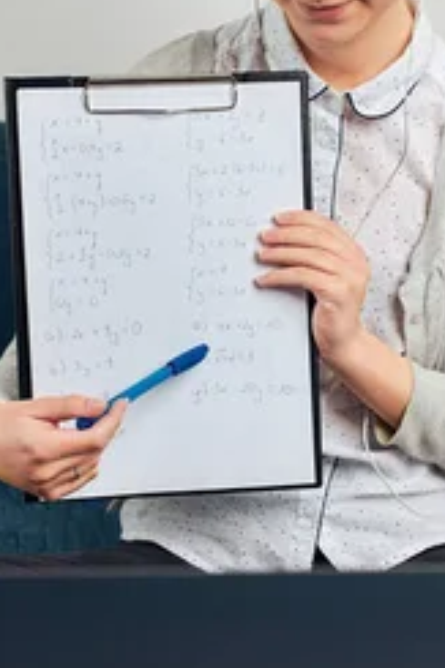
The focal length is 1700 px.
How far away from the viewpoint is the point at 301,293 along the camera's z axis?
1.23m

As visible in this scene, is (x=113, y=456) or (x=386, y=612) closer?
(x=386, y=612)

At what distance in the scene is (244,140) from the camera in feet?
4.03

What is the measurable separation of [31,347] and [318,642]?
579mm

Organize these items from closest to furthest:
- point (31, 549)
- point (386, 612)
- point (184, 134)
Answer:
point (386, 612), point (184, 134), point (31, 549)

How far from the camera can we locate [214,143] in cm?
123

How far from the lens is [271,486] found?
1.29 metres

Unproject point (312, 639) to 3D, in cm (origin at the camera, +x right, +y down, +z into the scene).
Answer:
(4, 13, 71)

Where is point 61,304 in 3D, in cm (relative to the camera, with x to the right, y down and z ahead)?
(-12, -2, 125)

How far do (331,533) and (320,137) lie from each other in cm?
33

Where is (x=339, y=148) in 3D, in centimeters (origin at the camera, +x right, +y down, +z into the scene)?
(10, -16, 143)

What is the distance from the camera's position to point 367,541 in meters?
1.36

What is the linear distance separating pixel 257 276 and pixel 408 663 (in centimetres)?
55

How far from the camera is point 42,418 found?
1227mm

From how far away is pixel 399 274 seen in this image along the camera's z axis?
1.42 meters

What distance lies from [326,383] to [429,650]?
0.69 meters

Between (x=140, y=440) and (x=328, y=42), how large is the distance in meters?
0.36

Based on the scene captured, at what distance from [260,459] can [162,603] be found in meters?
0.58

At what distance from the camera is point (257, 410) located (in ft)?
4.17

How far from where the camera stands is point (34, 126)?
1230mm

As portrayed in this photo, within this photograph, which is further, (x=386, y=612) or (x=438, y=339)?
(x=438, y=339)

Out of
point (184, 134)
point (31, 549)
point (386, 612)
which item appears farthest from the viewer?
point (31, 549)

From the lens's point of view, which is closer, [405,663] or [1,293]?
[405,663]
